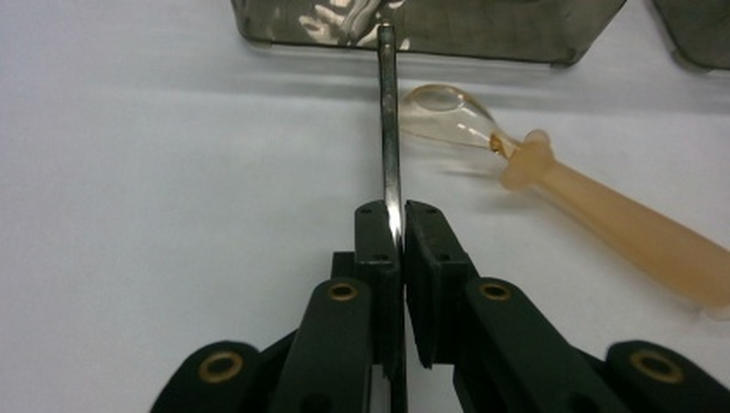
Need depth of the white bench at column 173, row 172 from the camera. Round it.
Its depth is about 13 cm.

Distance from camera: which is greater, point column 341, row 324 or point column 135, row 370?
Farther: point column 135, row 370

what depth is point column 670, row 200 at
Round it.
About 14 cm.

